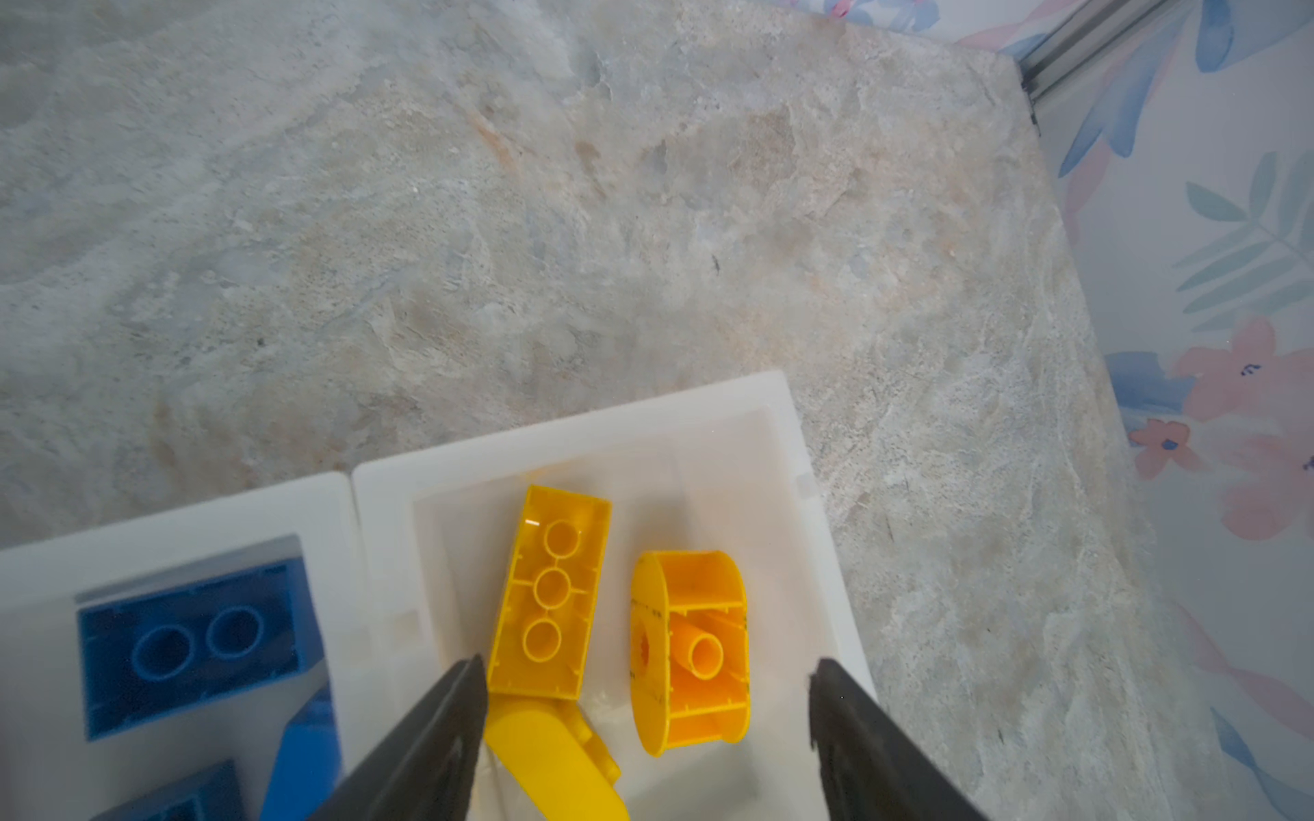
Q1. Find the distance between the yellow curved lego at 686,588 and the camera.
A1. 16.6 cm

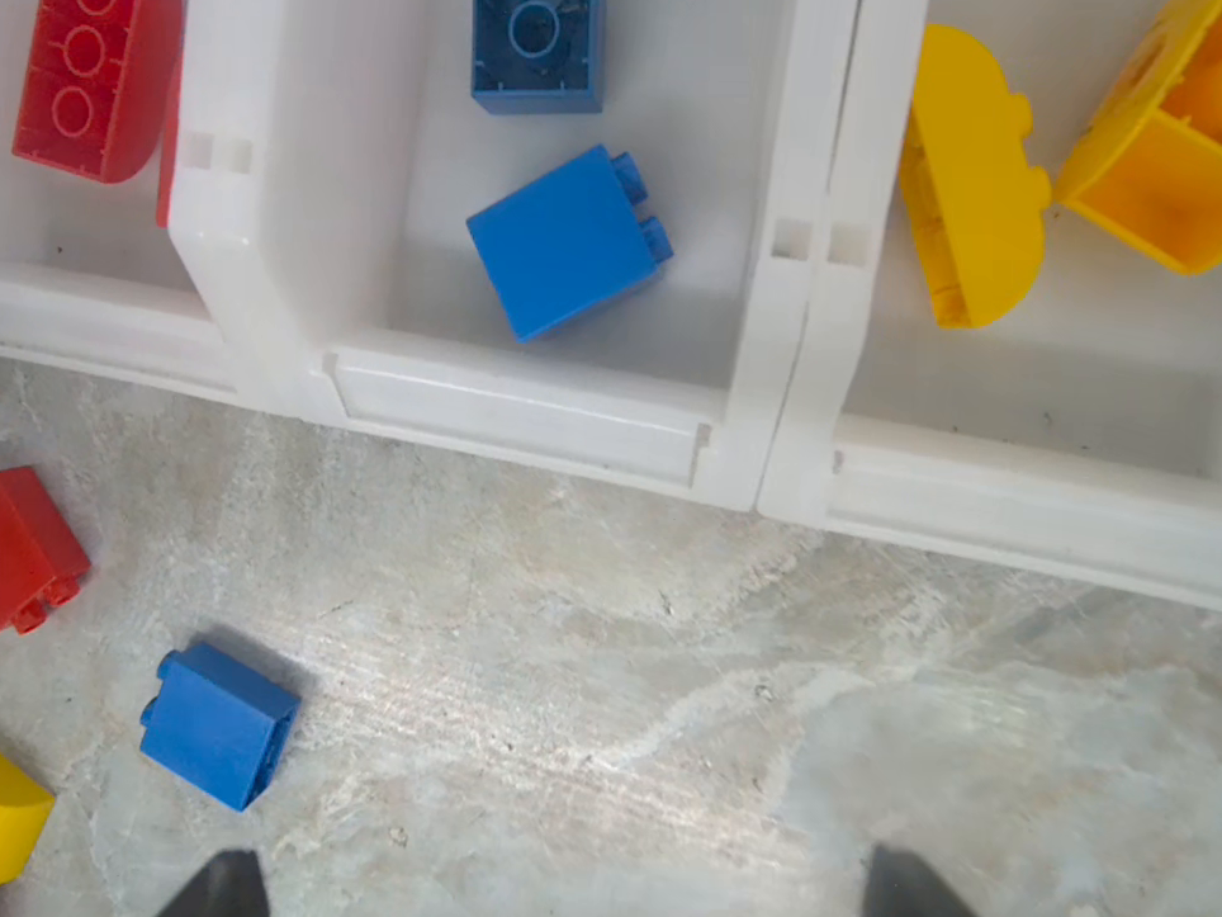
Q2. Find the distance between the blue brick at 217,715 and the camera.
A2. 25.9 cm

